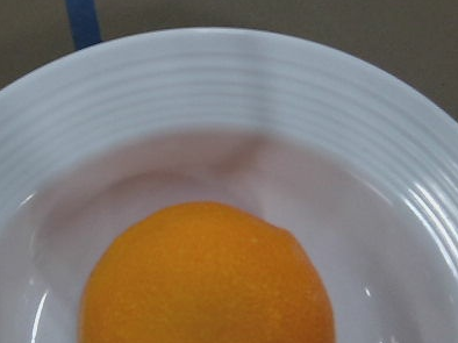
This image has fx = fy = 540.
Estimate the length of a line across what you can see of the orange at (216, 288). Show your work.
Real size ≈ 7.1 cm
Edges: (86, 288), (323, 288)
Apparent size = 323 − 86 = 237 px
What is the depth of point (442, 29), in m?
0.20
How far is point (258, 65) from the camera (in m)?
0.16
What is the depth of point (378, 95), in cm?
16.5
